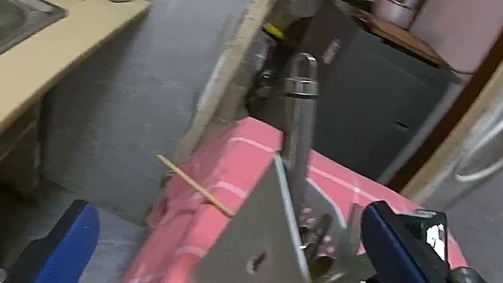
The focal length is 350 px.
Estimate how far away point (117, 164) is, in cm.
102.4
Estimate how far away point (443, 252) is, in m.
0.229
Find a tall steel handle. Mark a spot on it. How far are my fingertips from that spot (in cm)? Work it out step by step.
Where the fingertips would meet: at (229, 198), depth ≈ 13.1 cm
Tall steel handle: at (300, 90), depth ≈ 18.9 cm
Ahead = object depth - fingertip depth = 18.9 - 13.1 = 5.8 cm
Right of the fingertips ≈ 3.9 cm
Down from the fingertips ≈ -4.4 cm
Straight-line distance = √(ahead² + right² + down²) = √(5.8² + 3.9² + (-4.4)²) = 8.3 cm
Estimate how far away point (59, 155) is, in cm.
103.0
